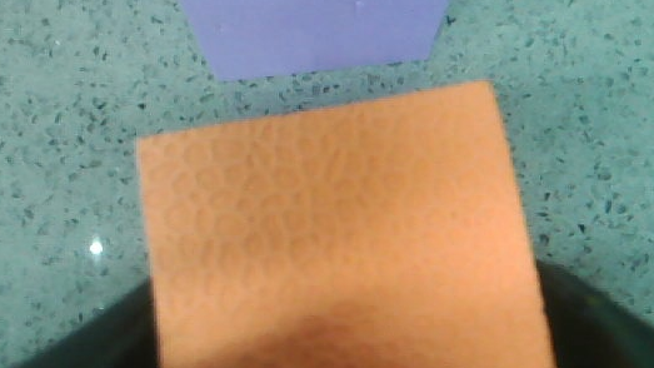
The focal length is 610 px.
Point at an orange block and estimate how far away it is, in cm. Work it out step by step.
Location: (355, 344)
Edges: (160, 334), (535, 272)
Span in the image = √((535 − 160)² + (334 − 272)²) = 380 px
Physical span ≈ 5.6 cm
Distance = focal length × physical span ÷ span in the image = 610 × 5.6 ÷ 380 = 9.0 cm
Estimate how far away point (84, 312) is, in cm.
15.0
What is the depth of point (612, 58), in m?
0.172
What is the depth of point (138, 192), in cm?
15.9
